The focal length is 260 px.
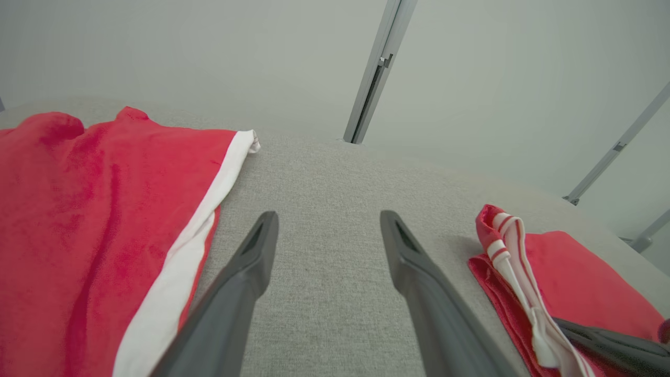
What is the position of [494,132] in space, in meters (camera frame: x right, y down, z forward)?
(0.546, -0.230, 0.862)

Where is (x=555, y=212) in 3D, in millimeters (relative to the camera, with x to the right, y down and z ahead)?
(420, 24, 472)

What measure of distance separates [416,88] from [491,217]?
617mm

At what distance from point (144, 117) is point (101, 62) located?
0.564m

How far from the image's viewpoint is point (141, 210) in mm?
191

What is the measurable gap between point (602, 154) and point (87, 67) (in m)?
1.740

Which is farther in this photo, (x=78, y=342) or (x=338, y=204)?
(x=338, y=204)

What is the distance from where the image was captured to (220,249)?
0.641 feet

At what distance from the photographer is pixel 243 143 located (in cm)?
27.1

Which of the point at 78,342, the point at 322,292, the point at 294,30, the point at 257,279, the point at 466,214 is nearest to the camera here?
the point at 257,279

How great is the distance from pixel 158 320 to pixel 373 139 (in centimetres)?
78.8

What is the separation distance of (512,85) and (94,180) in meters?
0.992

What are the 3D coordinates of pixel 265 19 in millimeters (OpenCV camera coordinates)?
(-168, -441, 613)

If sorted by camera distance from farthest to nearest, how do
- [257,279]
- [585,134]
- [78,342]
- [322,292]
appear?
[585,134]
[322,292]
[78,342]
[257,279]

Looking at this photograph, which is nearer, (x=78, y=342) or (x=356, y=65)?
(x=78, y=342)

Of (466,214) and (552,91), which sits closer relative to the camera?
(466,214)

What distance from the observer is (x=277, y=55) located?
2.176ft

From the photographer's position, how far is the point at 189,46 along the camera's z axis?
628 millimetres

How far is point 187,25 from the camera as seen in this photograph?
1.971ft

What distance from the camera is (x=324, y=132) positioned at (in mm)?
801

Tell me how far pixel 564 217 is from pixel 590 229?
1.99 inches

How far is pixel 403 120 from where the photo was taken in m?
0.806

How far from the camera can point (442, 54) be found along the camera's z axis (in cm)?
69.9
